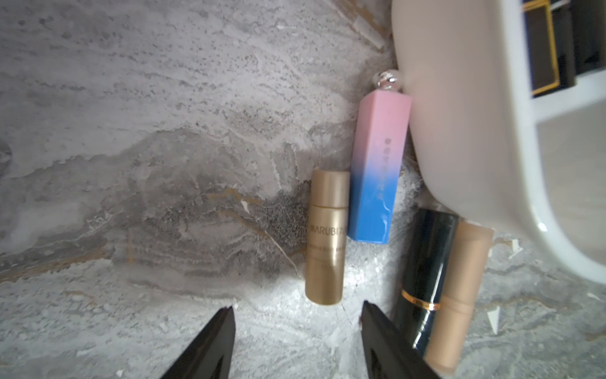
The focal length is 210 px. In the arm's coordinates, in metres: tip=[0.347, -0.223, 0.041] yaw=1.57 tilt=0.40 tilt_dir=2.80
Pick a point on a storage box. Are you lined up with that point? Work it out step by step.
Storage box: pixel (459, 131)
Where the gripper would land: (290, 282)
Gap right in the image ~ 0.064 m
Gap up in the image ~ 0.074 m
Image right, in the arm's axes = (cos(yaw), sin(yaw)) = (cos(1.57), sin(1.57)) = (0.001, 1.000)
Image up, in the arm's axes = (-sin(yaw), cos(yaw)) = (-1.000, 0.001)
Move = gap right * image right + gap up * image up = 0.064 * (0.001, 1.000) + 0.074 * (-1.000, 0.001) = (-0.074, 0.064) m
New position = tip + move = (0.347, -0.223) + (-0.074, 0.064) = (0.273, -0.159) m
Length of the move = sqrt((-0.074)**2 + 0.064**2) = 0.098 m
Lined up (within 0.02 m)? 0.098 >= 0.02, so no
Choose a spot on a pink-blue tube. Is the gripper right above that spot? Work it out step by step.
Pink-blue tube: pixel (377, 163)
Where the gripper would land: (290, 282)
Gap right in the image ~ 0.039 m
Gap up in the image ~ 0.062 m
Image right, in the arm's axes = (cos(yaw), sin(yaw)) = (cos(1.57), sin(1.57)) = (0.001, 1.000)
Image up, in the arm's axes = (-sin(yaw), cos(yaw)) = (-1.000, 0.001)
Move = gap right * image right + gap up * image up = 0.039 * (0.001, 1.000) + 0.062 * (-1.000, 0.001) = (-0.062, 0.039) m
New position = tip + move = (0.347, -0.223) + (-0.062, 0.039) = (0.285, -0.184) m
Length of the move = sqrt((-0.062)**2 + 0.039**2) = 0.073 m
Lined up (within 0.02 m)? 0.073 >= 0.02, so no
